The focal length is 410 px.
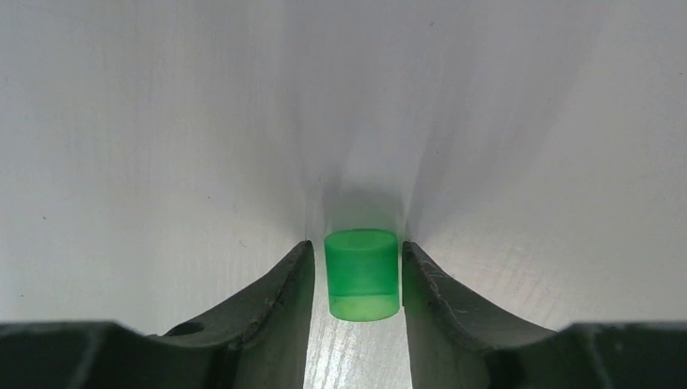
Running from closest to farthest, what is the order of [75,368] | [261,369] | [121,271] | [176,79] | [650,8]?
[75,368], [261,369], [650,8], [176,79], [121,271]

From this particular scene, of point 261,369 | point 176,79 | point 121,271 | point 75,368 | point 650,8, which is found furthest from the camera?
point 121,271

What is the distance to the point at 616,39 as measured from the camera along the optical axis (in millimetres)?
113

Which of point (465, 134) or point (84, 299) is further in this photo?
point (84, 299)

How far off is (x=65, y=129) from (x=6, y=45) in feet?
0.097

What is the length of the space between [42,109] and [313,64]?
0.097 m

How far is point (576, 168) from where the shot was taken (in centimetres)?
13.0

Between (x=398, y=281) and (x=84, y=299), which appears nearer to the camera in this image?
(x=398, y=281)

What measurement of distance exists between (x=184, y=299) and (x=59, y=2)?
11.5 cm

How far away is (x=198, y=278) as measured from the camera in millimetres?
168

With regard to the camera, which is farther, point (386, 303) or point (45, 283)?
point (45, 283)

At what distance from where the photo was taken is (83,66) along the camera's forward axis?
0.445 ft

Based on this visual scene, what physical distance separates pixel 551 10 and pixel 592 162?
50 mm

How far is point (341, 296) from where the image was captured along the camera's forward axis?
14.5 centimetres

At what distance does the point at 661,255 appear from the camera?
0.458 feet

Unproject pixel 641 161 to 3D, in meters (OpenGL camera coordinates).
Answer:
(0.097, 0.011, -0.127)

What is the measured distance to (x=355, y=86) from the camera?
12.8 centimetres

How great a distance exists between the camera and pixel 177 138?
14.3cm

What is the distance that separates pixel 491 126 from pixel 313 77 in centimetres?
5.9

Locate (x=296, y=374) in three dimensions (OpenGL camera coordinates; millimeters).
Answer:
(-12, -48, -106)

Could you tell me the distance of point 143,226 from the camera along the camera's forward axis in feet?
0.525

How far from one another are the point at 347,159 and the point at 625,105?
8.9cm

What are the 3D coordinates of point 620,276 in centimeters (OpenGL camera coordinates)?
(10.4, -3.1, -14.5)
